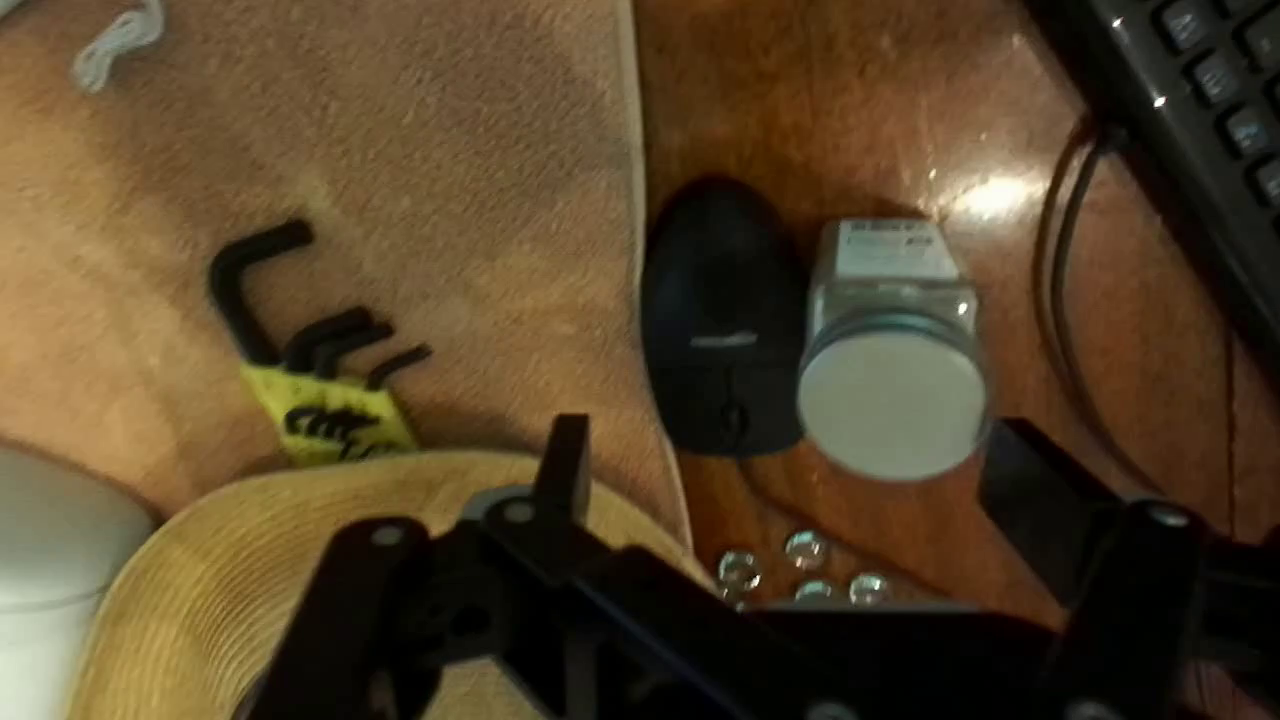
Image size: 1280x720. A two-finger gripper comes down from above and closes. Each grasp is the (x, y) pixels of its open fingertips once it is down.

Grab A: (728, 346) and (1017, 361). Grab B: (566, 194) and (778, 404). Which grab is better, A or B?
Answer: A

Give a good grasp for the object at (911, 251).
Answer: [[778, 453], [1017, 235]]

